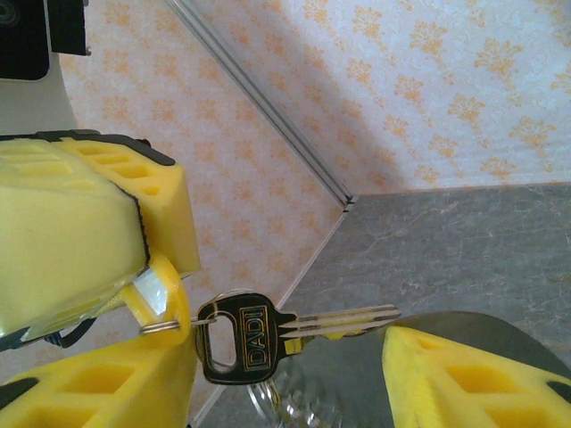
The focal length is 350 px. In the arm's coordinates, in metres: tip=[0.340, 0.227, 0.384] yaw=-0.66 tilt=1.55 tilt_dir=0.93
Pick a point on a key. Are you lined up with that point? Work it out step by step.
Key: pixel (242, 343)
Where the gripper would land if it went straight down: (290, 342)
Offset right in the picture ≈ -0.014 m
Offset up in the picture ≈ 0.005 m
Picture right, in the arm's axes = (cos(yaw), sin(yaw)) = (cos(-0.66), sin(-0.66)) = (0.790, -0.613)
Picture up, in the arm's axes = (-sin(yaw), cos(yaw)) = (0.613, 0.790)
Move = offset right × picture right + offset up × picture up = -0.014 × (0.790, -0.613) + 0.005 × (0.613, 0.790) = (-0.008, 0.013) m
Goal = tip + move = (0.340, 0.227) + (-0.008, 0.013) = (0.332, 0.240) m
Distance to move = √((-0.008)² + 0.013²) = 0.015 m
Lined up (within 0.02 m)? 0.015 < 0.02, so yes
